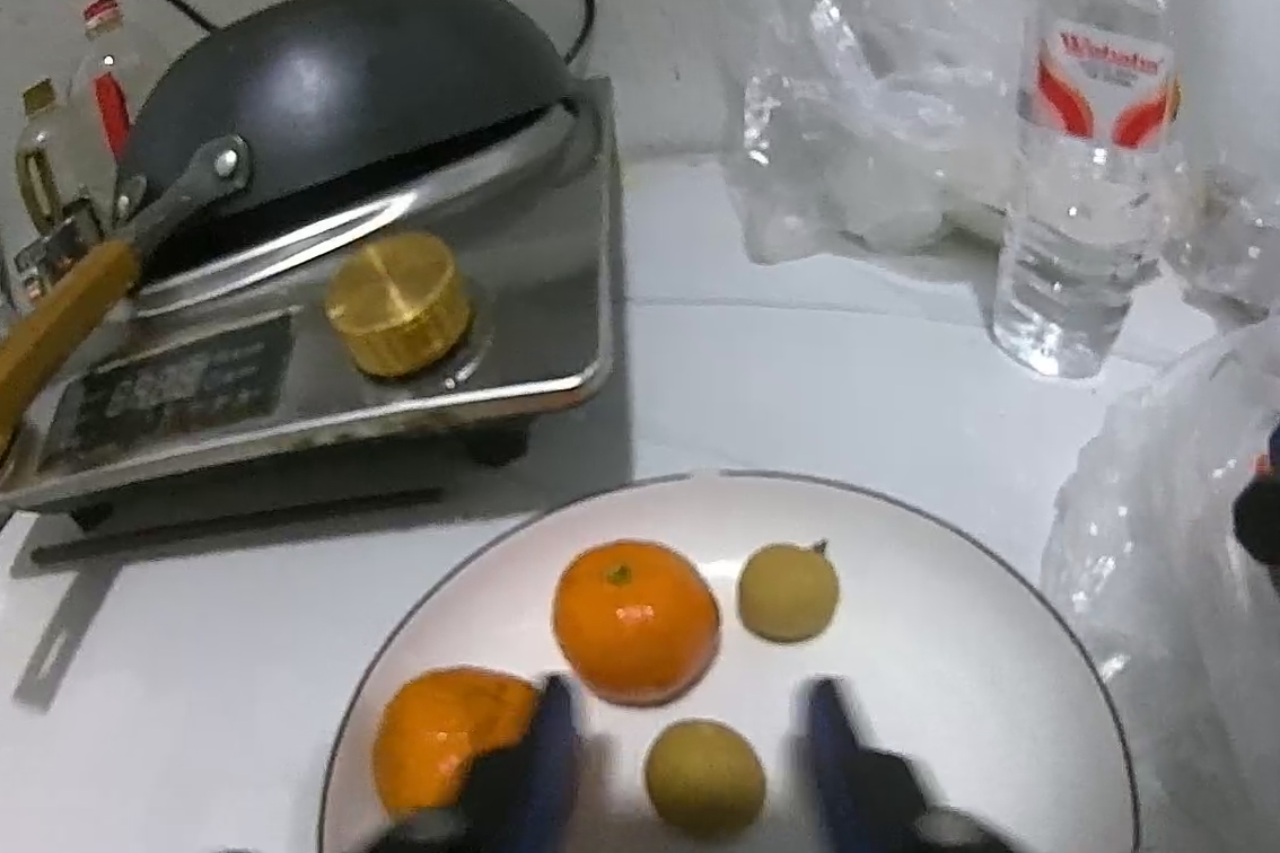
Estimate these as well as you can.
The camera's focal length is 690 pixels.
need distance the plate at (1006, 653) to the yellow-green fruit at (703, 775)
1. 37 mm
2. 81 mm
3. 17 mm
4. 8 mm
2
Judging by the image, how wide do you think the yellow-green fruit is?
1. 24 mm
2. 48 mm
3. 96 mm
1
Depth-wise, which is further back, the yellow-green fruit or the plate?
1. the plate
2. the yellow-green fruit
1
